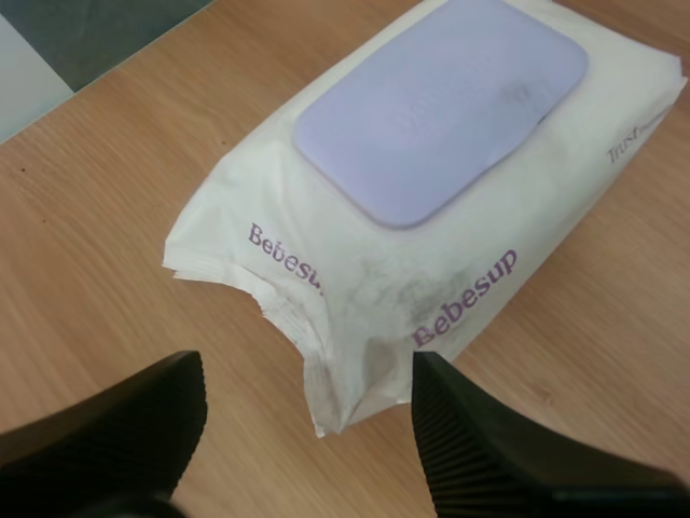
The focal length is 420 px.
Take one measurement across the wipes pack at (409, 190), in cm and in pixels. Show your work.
True span ≈ 18.0 cm
Endpoints: (271, 322), (589, 19)
Span in the image = √((589 - 271)² + (322 - 19)²) = 439 px
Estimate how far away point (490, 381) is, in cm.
19.4
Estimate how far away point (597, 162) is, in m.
0.156
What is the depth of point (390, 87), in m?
0.163
